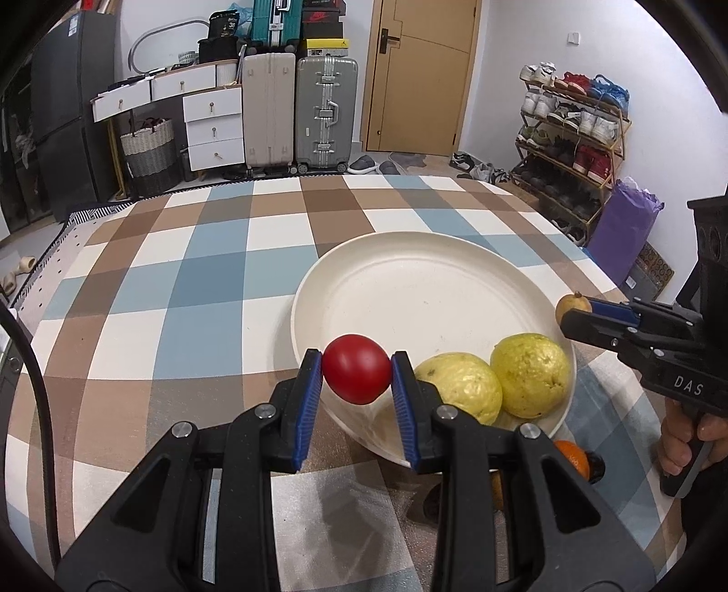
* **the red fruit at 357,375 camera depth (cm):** 11.1
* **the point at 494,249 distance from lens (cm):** 35.4
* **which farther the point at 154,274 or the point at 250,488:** point at 154,274
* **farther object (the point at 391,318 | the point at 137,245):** point at 137,245
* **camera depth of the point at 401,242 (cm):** 29.4
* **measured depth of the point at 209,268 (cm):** 27.4
